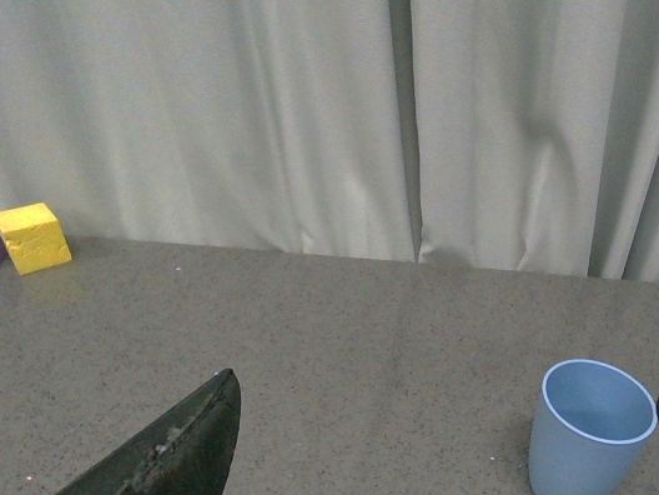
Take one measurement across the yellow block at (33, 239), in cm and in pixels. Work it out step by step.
Physical size ~ 8.3 cm
Edge pixels: (21, 206), (44, 268)
Size in the image = sqrt((44 - 21)**2 + (268 - 206)**2) = 66 px
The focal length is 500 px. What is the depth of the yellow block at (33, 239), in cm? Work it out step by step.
Depth = focal length * physical size / size in the image = 500 * 8.3 / 66 = 62.9 cm
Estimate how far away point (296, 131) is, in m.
0.588
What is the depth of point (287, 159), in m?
0.609
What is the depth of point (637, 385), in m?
0.348
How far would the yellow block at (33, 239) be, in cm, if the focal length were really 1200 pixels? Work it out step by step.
Depth = focal length * physical size / size in the image = 1200 * 8.3 / 66 = 150.9 cm
